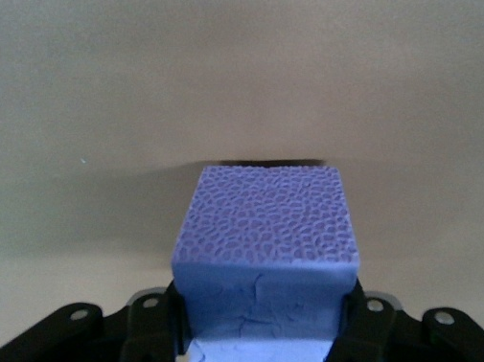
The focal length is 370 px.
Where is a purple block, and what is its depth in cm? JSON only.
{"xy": [265, 260], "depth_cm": 11.6}
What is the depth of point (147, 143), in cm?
16.3
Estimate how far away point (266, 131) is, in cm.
16.3
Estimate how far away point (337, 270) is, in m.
0.12
